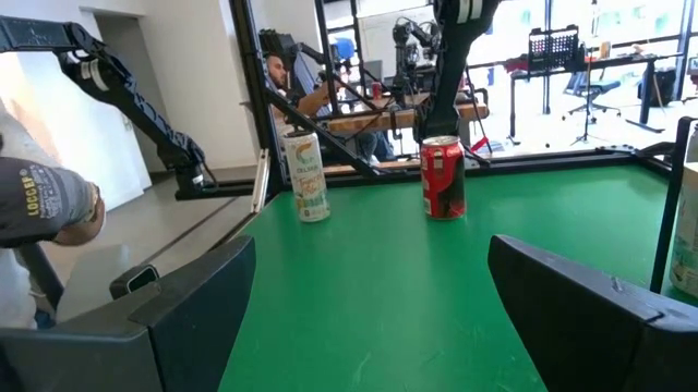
If the camera's view of one object were obstructed by the other after lining them up, which would be doing the obstructing, the white can @ (684, 252) or the red can @ (442, 151)? the white can
A caption banner slides in from one edge of the photo. From which edge, top or bottom, must it come to cover the red can @ (442, 151) before the white can @ (684, 252)? top
Sliding the white can @ (684, 252) away from the red can @ (442, 151)? Push it right or left, as the camera sees it? right
With the origin at the red can @ (442, 151) and x increasing to the right in the image, is the white can @ (684, 252)'s x coordinate positive or negative? positive
Moving straight from the camera at a steady speed, which of the red can @ (442, 151) or the white can @ (684, 252) would be reached sooner? the white can
